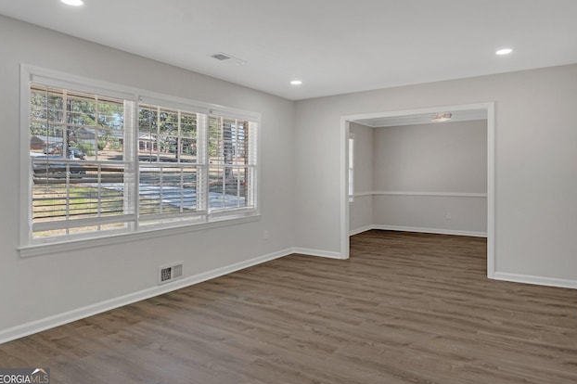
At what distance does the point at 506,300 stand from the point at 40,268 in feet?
14.5

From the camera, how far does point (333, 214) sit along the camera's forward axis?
6210 mm

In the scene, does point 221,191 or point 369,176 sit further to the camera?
point 369,176

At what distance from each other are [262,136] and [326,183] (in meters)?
1.24

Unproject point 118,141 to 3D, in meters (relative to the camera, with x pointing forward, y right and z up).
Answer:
(3.95, -1.68, 0.50)

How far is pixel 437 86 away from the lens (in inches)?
208

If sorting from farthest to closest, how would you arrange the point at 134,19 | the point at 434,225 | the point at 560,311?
the point at 434,225 → the point at 560,311 → the point at 134,19

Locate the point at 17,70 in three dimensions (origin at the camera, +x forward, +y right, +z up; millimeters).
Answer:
(3169, -2154, 961)

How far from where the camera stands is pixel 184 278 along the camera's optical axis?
15.3ft

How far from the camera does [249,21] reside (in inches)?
127

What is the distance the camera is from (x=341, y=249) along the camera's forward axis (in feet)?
20.3

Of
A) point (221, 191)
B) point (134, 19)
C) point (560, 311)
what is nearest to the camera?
point (134, 19)

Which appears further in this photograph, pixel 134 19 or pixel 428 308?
pixel 428 308

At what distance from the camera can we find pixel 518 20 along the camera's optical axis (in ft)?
10.6

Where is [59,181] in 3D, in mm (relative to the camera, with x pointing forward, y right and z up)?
(3458, -1978, 92)

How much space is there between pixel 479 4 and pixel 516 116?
2347mm

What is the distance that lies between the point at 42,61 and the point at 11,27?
1.01 ft

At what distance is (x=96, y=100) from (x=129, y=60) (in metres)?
0.58

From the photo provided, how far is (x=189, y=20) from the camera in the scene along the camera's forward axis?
3.21m

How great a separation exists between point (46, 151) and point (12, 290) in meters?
1.15

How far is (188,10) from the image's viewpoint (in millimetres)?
3019

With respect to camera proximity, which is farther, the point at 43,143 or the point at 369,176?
the point at 369,176

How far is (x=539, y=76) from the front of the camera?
464cm
